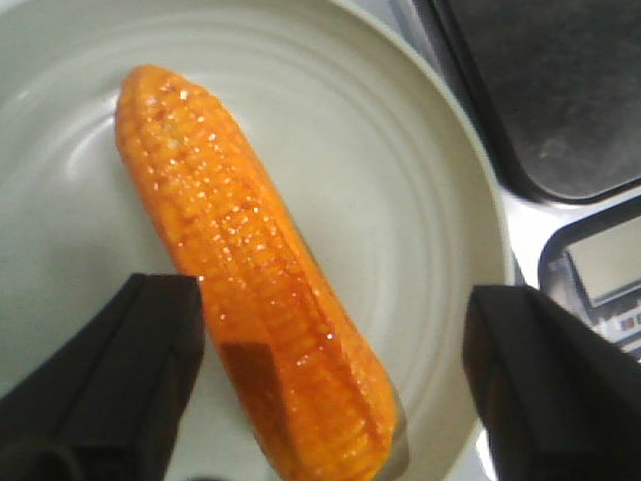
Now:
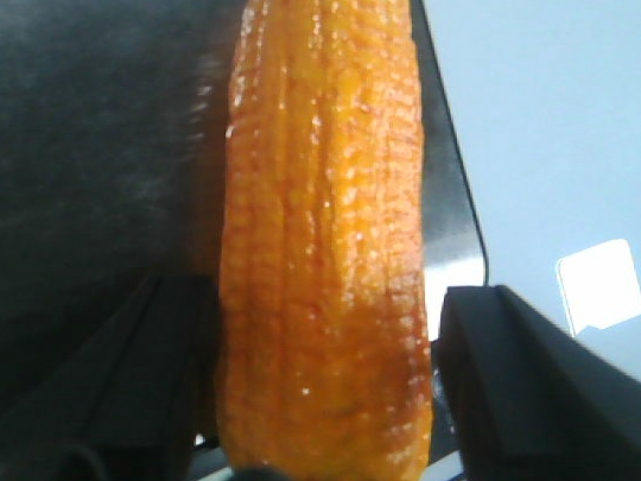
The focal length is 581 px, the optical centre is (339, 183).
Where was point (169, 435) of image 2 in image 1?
on the gripper
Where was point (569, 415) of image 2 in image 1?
on the gripper
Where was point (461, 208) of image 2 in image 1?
out of view
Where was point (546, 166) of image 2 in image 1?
out of view
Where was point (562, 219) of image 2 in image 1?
out of view
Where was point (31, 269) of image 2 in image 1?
[509, 49]
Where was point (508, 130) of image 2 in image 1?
out of view
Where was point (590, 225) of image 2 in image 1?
out of view
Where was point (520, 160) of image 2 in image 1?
out of view
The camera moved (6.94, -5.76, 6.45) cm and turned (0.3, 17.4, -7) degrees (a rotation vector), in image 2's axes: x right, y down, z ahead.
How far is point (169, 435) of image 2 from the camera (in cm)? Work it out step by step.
Match in image 1: it moves with the camera, so can't triangulate
Depth ≈ 7.9 cm
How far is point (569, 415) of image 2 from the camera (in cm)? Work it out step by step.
Match in image 1: it moves with the camera, so can't triangulate
Depth ≈ 7.8 cm
